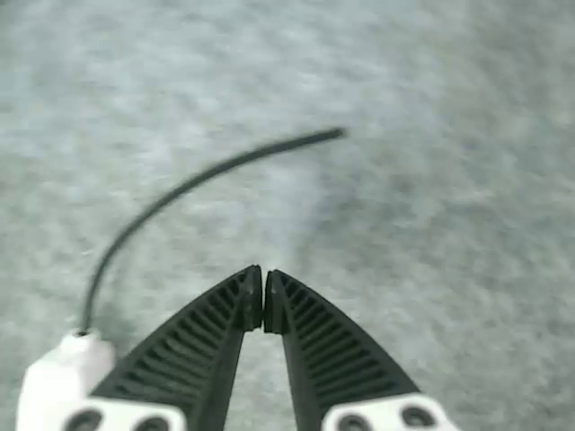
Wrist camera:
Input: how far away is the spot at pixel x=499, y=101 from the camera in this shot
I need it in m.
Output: The distance between the lens and the spot at pixel x=499, y=101 is 0.153 meters.
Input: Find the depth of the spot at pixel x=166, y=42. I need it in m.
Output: The spot at pixel x=166, y=42 appears at a camera distance of 0.167 meters.
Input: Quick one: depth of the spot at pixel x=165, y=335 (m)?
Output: The range from the camera to the spot at pixel x=165, y=335 is 0.094 meters.
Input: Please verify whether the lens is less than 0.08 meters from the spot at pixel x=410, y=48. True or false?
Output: false
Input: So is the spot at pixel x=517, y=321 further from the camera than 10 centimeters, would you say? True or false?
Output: true
